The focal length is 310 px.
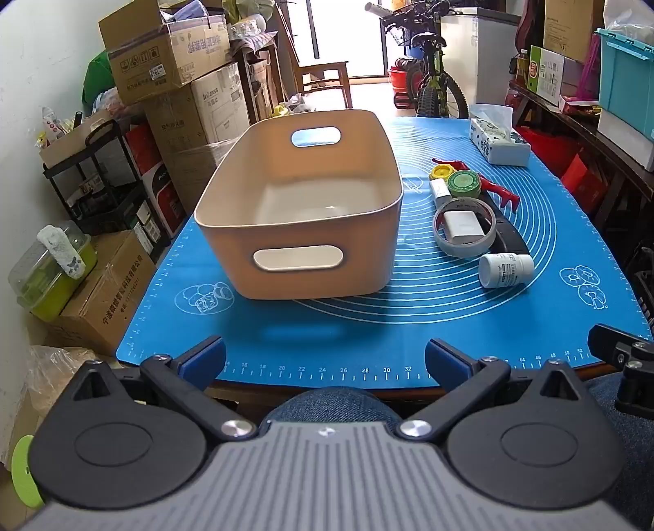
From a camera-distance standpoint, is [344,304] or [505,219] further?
[505,219]

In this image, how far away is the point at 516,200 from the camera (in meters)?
0.392

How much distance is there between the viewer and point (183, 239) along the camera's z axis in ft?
1.471

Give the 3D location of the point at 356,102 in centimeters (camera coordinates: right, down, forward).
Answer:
(24.7, -139.4, 232.5)

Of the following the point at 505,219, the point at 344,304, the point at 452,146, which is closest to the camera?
the point at 344,304

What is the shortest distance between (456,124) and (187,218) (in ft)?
3.926

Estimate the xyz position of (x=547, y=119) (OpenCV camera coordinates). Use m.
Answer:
(1.021, -0.682, 1.022)

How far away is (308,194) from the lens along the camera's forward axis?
48.5 centimetres

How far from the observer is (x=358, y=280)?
0.991 feet

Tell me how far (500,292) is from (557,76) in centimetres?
107.2

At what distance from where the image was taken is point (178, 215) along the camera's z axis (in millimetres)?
1260

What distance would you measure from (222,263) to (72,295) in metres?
0.840

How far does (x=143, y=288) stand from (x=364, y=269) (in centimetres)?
98.6

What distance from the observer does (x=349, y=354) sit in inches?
11.11

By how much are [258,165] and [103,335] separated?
2.451ft

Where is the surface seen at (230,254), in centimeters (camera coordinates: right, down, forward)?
(-9.2, -1.1, 27.8)

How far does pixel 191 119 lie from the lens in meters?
0.927

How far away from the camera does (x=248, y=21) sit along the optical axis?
1.282m

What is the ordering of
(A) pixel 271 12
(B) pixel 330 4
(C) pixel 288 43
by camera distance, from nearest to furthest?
(A) pixel 271 12 → (C) pixel 288 43 → (B) pixel 330 4

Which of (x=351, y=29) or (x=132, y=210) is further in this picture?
(x=351, y=29)

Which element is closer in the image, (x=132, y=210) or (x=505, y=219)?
(x=505, y=219)

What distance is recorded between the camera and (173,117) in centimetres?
91.6

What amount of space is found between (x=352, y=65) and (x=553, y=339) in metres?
3.376
